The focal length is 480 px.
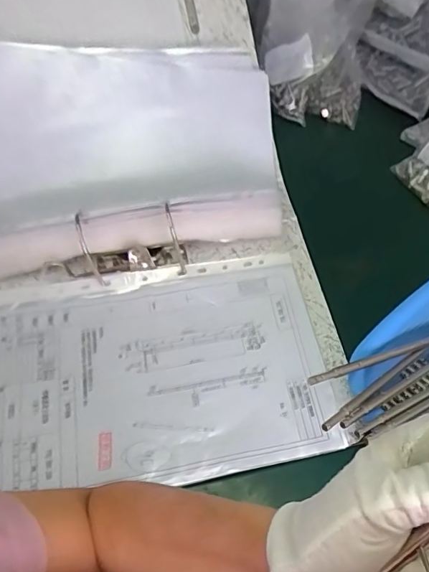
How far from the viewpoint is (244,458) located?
1.257 ft

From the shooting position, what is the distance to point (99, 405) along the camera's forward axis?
0.437 metres

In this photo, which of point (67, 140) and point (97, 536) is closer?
point (97, 536)

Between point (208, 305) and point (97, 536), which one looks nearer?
point (97, 536)

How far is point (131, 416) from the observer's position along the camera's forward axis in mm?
423

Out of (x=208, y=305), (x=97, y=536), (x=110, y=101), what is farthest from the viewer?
(x=110, y=101)

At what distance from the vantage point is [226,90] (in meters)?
0.606

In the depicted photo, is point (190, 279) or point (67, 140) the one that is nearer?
point (190, 279)

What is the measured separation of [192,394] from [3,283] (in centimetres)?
22.7

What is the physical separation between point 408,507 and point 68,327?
1.339ft

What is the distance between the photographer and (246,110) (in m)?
0.608

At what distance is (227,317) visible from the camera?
485 millimetres

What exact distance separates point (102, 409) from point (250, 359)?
0.454ft

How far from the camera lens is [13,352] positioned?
1.578 feet

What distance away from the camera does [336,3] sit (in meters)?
0.646

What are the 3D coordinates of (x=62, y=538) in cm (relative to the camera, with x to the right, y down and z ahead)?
(-8.9, 15.0, 27.4)

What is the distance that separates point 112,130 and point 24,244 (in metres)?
0.164

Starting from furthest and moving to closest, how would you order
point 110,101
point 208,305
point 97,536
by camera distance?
1. point 110,101
2. point 208,305
3. point 97,536

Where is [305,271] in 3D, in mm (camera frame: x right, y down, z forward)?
(100, -8, 524)

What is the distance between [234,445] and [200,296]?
0.168 meters

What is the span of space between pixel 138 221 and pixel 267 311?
0.480 ft

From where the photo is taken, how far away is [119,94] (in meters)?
0.598

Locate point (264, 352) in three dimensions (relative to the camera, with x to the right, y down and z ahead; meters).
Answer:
(0.050, 0.068, 0.459)
